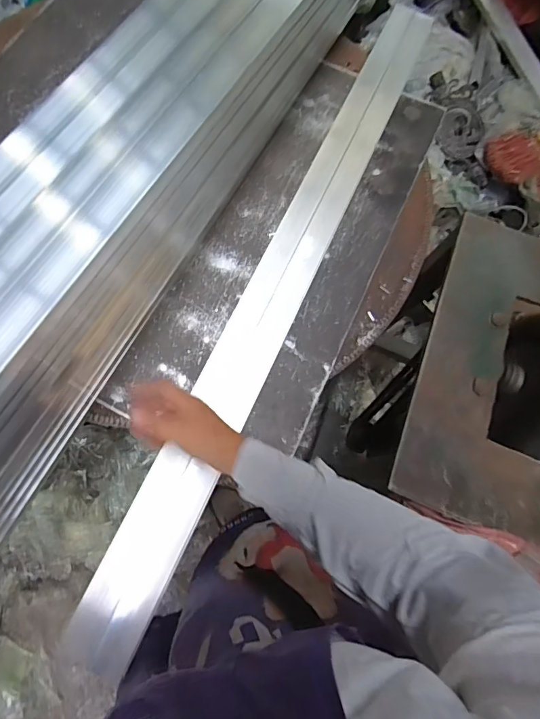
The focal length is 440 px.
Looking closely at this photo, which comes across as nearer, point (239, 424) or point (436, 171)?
point (239, 424)

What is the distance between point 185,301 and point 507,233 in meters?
0.557

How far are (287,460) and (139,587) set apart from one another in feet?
1.211

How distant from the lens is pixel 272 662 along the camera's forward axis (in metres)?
0.297

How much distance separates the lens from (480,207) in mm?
1318

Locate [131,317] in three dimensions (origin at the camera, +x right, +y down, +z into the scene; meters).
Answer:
(-0.236, -0.073, 0.711)

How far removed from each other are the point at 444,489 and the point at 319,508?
30.3 centimetres

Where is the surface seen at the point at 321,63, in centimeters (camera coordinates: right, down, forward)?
(11.7, -70.2, 99.7)

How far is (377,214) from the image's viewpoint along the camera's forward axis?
92.5cm

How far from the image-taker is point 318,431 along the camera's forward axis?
1.268 m

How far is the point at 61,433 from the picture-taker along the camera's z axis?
2.236 feet

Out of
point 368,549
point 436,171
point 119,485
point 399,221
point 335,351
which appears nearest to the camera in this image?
point 368,549

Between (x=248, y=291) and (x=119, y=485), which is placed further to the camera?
(x=119, y=485)

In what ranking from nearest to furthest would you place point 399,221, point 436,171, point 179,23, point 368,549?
point 368,549 < point 179,23 < point 399,221 < point 436,171

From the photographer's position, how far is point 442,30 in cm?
134.9

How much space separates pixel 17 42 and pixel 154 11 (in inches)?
19.32

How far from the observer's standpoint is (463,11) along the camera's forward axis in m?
1.569

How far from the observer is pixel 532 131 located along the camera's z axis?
1.330 metres

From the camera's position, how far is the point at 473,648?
11.30 inches

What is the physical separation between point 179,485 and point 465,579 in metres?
0.444

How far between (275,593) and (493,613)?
0.295 meters

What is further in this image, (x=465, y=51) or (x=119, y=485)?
(x=465, y=51)

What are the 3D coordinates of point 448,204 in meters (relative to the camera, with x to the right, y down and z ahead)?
(0.519, -0.470, 1.341)
